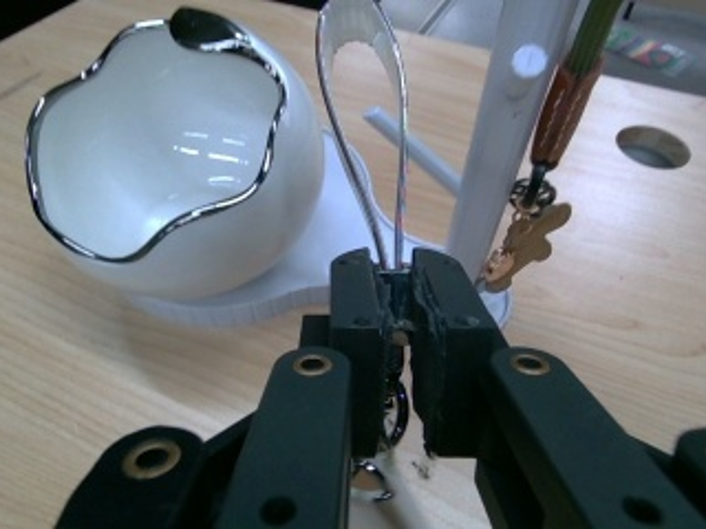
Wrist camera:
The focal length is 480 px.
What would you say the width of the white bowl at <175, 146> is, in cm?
My estimate is 11.8 cm.
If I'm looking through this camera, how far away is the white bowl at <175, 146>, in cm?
The camera is 26.1 cm from the white bowl at <175, 146>.
